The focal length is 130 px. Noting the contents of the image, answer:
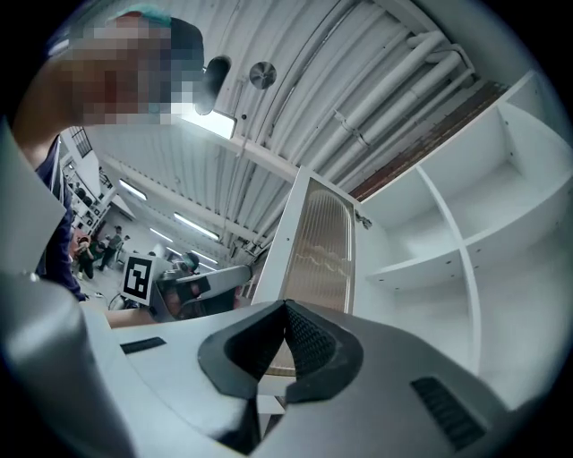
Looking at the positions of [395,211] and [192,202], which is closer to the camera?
[395,211]

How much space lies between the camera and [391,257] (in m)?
0.503

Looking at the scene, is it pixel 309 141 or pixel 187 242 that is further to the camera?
pixel 187 242

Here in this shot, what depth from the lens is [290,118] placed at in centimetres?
109.6

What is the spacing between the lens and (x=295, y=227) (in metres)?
0.343

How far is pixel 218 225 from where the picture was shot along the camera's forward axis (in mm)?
2901

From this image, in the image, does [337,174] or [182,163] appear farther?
[182,163]

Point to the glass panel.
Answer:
(324, 260)

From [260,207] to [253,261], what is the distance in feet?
6.117

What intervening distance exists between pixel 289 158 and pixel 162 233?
4.840 metres

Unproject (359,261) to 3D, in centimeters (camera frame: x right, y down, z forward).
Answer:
(22.7, 9.6, 39.1)

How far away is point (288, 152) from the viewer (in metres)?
1.410

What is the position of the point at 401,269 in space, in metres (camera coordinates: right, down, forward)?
(0.302, 0.102, 0.288)

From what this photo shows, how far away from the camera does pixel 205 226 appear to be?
3.294 metres

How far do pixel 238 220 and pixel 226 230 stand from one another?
566 millimetres

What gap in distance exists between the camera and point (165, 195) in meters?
2.433

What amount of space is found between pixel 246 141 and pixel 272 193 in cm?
89.0

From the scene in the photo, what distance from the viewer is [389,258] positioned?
1.598 feet
